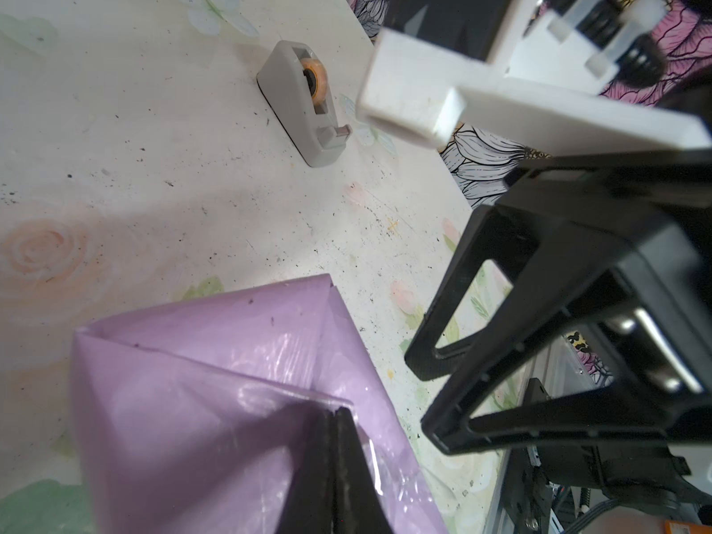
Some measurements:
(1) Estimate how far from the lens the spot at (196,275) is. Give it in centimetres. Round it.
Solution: Around 21 centimetres.
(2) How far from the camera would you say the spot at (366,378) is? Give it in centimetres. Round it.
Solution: About 11 centimetres.
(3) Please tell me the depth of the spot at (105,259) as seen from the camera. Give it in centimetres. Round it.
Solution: Depth: 18 centimetres.
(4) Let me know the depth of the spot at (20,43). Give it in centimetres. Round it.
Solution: Somewhere near 19 centimetres.
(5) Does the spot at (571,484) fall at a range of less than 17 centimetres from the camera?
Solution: nope
